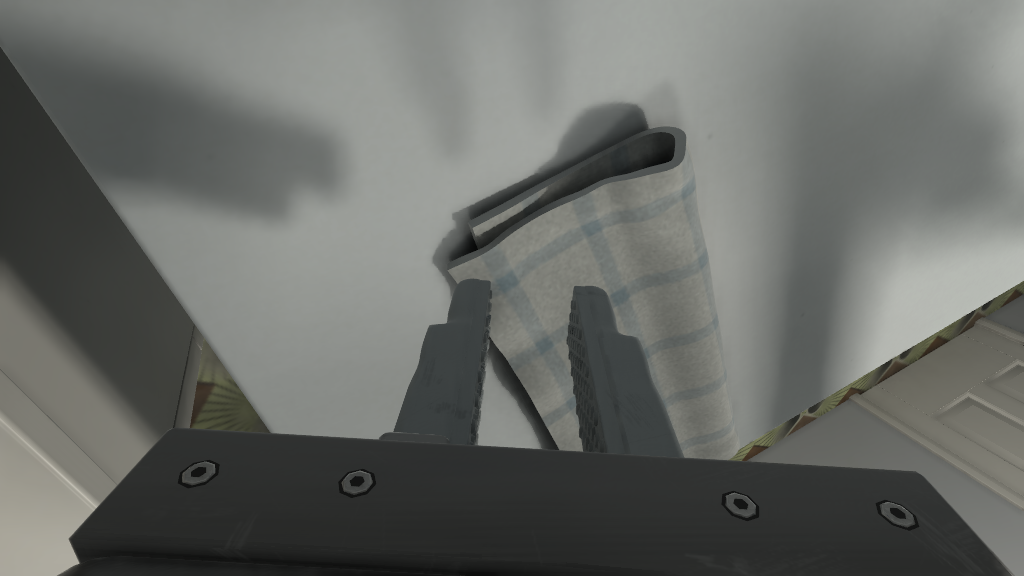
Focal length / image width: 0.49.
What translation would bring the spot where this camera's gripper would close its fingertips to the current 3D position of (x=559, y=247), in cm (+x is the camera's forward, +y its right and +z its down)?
(5.7, 1.4, -2.4)

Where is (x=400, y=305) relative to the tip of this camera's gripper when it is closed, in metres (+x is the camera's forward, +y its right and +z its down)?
(0.048, -0.051, 0.000)

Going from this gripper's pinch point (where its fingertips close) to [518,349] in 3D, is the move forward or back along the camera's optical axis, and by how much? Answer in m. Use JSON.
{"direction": "forward", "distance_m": 0.070}

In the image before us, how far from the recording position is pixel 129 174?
0.156 metres

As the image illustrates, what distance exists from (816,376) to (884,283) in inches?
3.04

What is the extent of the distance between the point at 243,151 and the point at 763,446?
250.1 centimetres

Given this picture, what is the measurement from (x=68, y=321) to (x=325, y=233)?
0.221 meters

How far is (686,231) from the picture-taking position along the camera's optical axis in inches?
8.93

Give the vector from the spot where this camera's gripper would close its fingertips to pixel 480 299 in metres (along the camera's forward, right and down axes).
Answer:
(-0.017, -0.015, -0.004)

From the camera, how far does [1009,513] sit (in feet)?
6.058

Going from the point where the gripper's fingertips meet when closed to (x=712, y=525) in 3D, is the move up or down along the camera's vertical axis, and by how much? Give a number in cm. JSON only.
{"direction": "down", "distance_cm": 2.3}

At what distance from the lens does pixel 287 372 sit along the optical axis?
8.04 inches

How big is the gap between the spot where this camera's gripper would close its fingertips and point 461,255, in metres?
0.060

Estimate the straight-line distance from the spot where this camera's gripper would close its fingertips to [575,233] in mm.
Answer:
67

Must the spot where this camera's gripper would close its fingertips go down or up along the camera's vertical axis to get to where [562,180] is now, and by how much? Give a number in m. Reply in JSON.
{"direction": "up", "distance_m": 0.051}

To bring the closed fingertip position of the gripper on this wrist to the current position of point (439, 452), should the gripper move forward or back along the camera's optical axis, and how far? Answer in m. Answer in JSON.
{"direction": "back", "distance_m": 0.089}

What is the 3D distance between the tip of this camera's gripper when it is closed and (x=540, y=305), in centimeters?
6.5

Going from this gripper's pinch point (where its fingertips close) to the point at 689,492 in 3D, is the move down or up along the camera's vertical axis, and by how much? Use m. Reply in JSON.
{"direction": "down", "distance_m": 0.020}

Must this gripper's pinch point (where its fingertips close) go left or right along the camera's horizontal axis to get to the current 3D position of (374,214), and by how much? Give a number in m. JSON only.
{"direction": "left", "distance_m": 0.056}

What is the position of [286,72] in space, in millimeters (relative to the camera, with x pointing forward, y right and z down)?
(161, -70, -67)
